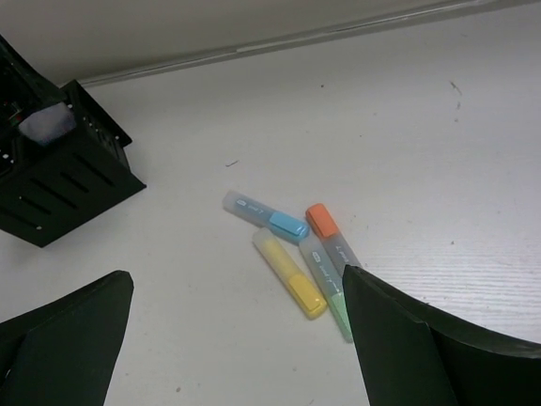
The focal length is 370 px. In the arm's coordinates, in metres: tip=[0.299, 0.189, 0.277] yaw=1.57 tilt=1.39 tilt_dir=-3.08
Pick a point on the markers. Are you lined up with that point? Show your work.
Markers: pixel (287, 273)
Where the gripper would land if lowered vertically: (330, 367)
Offset right in the image ≈ -0.032 m
Offset up in the image ≈ 0.095 m
Image right, in the arm's axes = (cos(yaw), sin(yaw)) = (cos(1.57), sin(1.57)) = (0.001, 1.000)
Image up, in the arm's axes = (-sin(yaw), cos(yaw)) = (-1.000, 0.001)
Move = offset right × image right + offset up × image up = -0.032 × (0.001, 1.000) + 0.095 × (-1.000, 0.001) = (-0.095, -0.032) m
Goal = tip + move = (0.299, 0.189) + (-0.095, -0.032) = (0.204, 0.157) m
Distance to move = √((-0.095)² + (-0.032)²) = 0.100 m
Lined up (within 0.02 m)? 0.100 ≥ 0.02, so no
